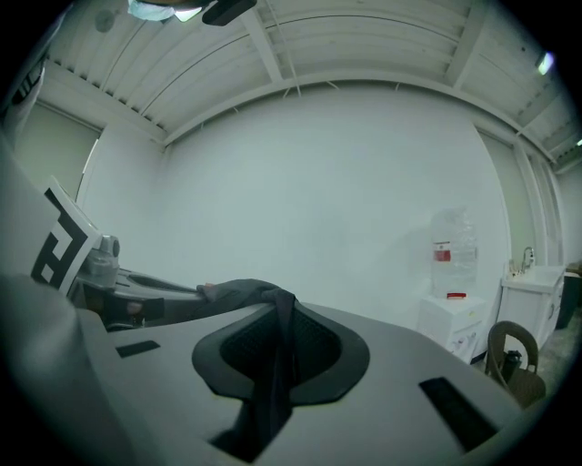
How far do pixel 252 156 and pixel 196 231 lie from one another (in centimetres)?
82.4

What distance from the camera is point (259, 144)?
1.054 m

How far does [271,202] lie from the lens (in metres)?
0.956

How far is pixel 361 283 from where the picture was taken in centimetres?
74.6

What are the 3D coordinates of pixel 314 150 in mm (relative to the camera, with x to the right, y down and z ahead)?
(173, -616, 926)

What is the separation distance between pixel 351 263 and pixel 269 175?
84.0 cm

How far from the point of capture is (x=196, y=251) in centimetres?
106.8

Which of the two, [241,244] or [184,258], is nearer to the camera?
[241,244]

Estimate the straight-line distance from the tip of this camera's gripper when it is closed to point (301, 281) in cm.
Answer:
77.7

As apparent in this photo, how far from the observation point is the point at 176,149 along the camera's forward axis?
1.418 m

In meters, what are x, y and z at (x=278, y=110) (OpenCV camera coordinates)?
(-0.117, -1.182, 1.061)

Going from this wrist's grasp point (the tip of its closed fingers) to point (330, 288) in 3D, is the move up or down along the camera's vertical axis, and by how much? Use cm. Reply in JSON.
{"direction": "down", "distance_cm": 28.0}

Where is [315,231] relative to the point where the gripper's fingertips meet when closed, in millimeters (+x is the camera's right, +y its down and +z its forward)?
(160, -65, 752)

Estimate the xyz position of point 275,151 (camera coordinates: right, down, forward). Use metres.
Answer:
(-0.119, -0.656, 1.002)

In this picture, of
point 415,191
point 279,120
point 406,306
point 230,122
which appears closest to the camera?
point 406,306

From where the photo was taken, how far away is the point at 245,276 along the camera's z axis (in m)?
0.934

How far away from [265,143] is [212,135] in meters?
0.782

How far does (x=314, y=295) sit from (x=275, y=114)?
156.6 centimetres

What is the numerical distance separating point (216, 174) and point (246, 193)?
43.3cm

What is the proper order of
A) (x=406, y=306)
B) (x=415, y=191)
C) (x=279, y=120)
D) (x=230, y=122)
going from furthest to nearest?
(x=230, y=122)
(x=279, y=120)
(x=415, y=191)
(x=406, y=306)

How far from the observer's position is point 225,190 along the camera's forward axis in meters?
1.074

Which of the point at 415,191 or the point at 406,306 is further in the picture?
the point at 415,191

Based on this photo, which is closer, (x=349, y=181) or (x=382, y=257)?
(x=382, y=257)

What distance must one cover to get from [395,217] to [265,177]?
3.099ft

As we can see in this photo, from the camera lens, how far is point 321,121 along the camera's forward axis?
94.0cm

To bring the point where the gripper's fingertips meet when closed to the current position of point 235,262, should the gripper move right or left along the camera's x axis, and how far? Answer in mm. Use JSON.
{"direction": "left", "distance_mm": 407}

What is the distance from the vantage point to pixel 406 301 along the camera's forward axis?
0.649m
